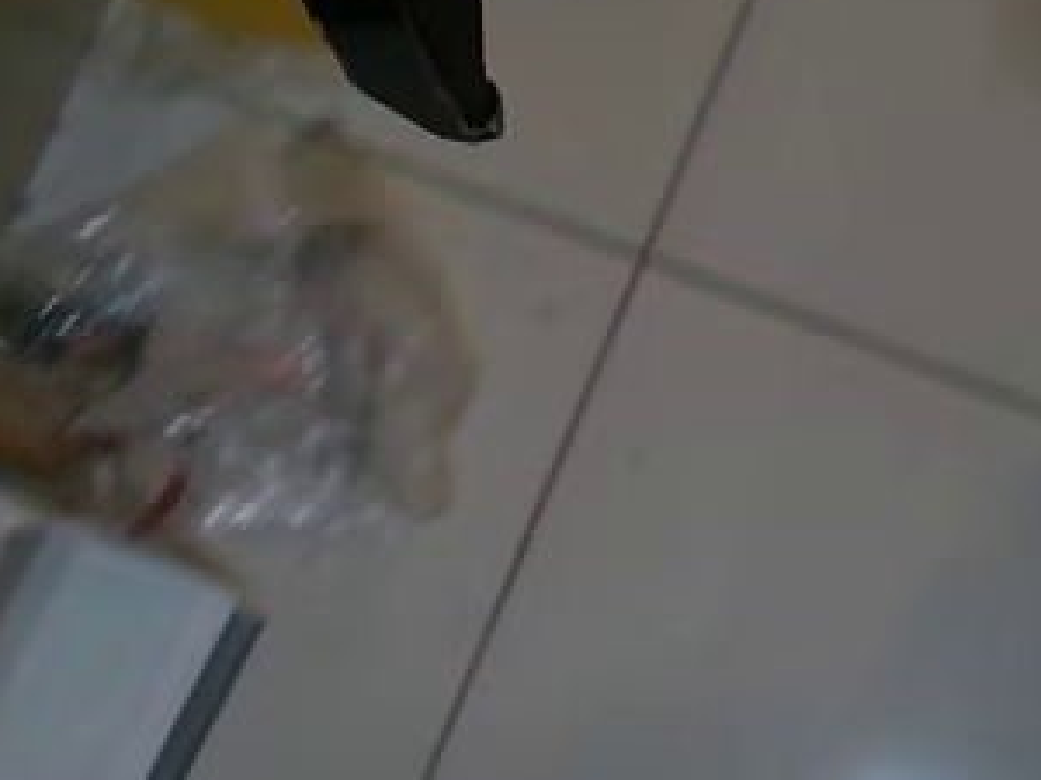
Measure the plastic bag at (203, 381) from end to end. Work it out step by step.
Actual span ≈ 21.7 cm
Endpoints: (19, 466), (435, 275)
Apparent span = √((435 − 19)² + (466 − 275)²) = 458 px
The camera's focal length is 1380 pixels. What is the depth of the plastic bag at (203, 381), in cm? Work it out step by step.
Depth = focal length × actual span ÷ apparent span = 1380 × 21.7 ÷ 458 = 65.4 cm
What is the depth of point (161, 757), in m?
0.64
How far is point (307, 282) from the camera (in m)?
0.63
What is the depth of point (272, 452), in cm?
64.1
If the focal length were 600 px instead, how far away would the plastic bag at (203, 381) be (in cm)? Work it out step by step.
Depth = focal length × actual span ÷ apparent span = 600 × 21.7 ÷ 458 = 28.4 cm
